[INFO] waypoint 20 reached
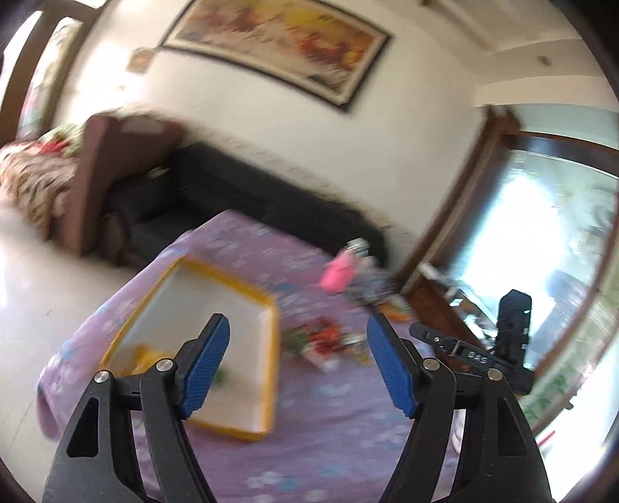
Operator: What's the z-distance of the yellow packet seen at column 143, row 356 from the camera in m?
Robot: roughly 0.25 m
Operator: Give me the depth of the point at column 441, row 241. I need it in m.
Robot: roughly 1.66 m
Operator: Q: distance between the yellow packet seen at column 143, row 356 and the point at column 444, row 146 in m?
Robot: roughly 2.43 m
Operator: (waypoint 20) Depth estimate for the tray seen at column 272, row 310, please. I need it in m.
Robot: roughly 0.49 m
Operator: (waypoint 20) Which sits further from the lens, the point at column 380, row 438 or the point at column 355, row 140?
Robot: the point at column 355, row 140
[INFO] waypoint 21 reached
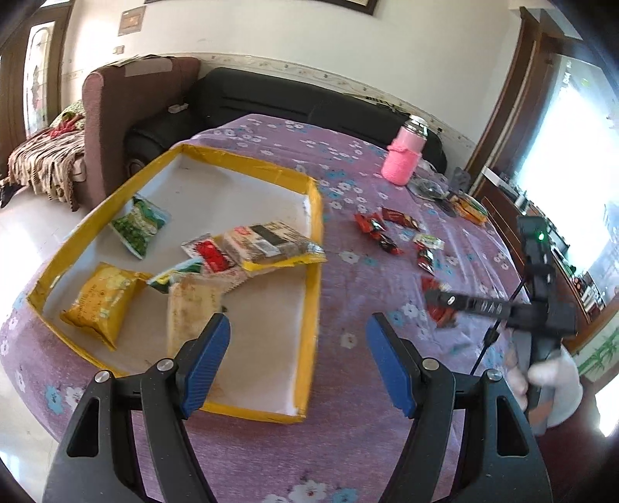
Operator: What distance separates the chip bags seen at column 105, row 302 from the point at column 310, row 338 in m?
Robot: roughly 0.16 m
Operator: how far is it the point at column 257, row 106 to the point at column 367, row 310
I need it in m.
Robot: roughly 1.56 m
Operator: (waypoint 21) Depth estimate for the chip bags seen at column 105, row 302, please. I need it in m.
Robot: roughly 0.13 m
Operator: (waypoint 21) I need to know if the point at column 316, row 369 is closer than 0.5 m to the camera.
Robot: yep
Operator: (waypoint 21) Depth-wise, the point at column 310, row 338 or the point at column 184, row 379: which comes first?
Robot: the point at column 184, row 379
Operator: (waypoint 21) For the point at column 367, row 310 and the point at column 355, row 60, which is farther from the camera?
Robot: the point at column 355, row 60
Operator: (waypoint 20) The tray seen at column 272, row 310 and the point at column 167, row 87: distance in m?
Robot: roughly 2.20 m
